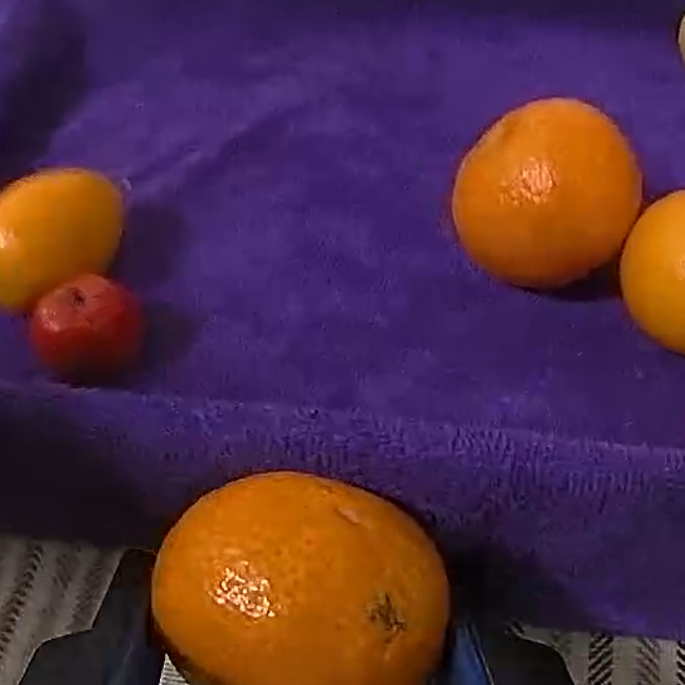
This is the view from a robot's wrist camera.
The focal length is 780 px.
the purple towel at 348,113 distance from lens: 22 cm
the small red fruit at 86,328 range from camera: 16 cm
